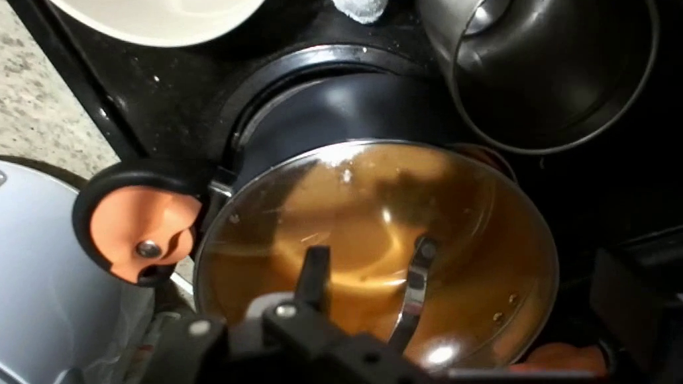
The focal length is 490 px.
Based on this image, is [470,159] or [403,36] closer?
[470,159]

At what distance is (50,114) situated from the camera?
45.7 cm

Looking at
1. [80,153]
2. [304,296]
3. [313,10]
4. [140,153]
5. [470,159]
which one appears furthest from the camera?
[80,153]

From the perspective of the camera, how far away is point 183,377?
0.305 feet

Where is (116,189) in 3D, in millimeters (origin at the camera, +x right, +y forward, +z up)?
(-111, 248, 1)

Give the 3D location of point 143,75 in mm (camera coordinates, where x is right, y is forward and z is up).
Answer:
(-153, 390, 90)

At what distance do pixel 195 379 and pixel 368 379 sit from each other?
33 millimetres

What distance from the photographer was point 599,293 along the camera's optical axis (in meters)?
0.150

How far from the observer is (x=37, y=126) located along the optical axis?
0.464 meters

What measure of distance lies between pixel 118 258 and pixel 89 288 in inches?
8.05

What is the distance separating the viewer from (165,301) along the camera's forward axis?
21.95 inches

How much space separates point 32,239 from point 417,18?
0.348 m

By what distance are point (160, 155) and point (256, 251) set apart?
0.383 ft

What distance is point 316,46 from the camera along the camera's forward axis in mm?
374

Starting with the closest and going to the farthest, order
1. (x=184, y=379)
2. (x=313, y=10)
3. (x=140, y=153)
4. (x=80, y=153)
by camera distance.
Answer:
(x=184, y=379) → (x=313, y=10) → (x=140, y=153) → (x=80, y=153)

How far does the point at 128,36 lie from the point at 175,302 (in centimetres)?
36.1

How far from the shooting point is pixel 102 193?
0.818 ft

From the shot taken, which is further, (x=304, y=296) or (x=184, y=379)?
(x=304, y=296)

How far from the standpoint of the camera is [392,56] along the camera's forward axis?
1.228 ft

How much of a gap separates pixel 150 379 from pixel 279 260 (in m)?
0.340

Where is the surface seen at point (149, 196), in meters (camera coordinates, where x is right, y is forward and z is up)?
(-0.096, 0.249, -0.003)

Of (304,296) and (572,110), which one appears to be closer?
(304,296)

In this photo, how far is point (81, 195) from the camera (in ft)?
0.831
